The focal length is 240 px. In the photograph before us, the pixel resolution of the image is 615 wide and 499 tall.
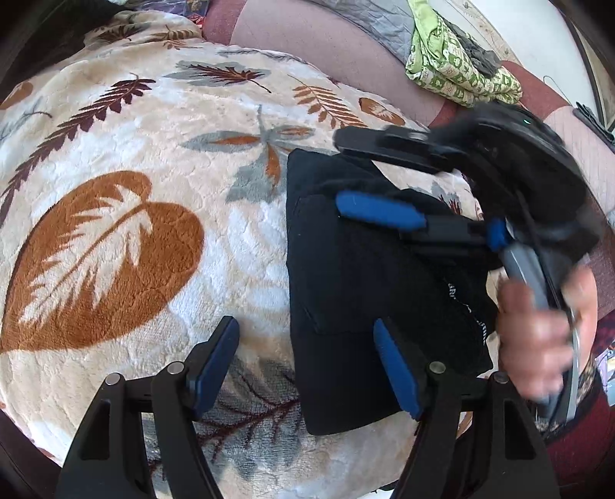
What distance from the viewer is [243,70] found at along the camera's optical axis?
272mm

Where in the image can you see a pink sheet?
(307, 38)

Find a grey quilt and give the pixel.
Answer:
(377, 19)

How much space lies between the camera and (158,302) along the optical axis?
0.339ft

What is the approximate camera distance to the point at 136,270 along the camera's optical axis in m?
0.104

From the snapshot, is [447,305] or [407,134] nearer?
[407,134]

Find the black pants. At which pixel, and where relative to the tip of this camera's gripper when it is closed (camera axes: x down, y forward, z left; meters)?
(365,288), offset (-0.018, -0.005, -0.033)

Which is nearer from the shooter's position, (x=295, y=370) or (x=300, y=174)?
(x=295, y=370)

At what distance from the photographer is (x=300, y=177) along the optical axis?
16.2cm

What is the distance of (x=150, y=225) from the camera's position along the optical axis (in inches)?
4.69

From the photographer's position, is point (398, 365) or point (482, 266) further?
point (482, 266)

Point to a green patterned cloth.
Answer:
(461, 65)

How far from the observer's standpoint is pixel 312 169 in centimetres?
16.3

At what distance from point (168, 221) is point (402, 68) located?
0.666m

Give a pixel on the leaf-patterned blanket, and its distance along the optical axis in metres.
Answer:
[153,153], 0.143 metres

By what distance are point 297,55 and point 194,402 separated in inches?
25.39

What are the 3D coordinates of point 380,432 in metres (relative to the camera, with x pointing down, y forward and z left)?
(0.117, 0.120, -0.049)

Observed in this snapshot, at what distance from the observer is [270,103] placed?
0.241m

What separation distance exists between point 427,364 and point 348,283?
0.062m

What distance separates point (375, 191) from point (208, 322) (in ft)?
0.454

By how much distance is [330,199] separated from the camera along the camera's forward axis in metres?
0.148

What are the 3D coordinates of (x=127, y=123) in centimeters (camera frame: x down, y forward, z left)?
(-12.1, 14.2, 16.2)
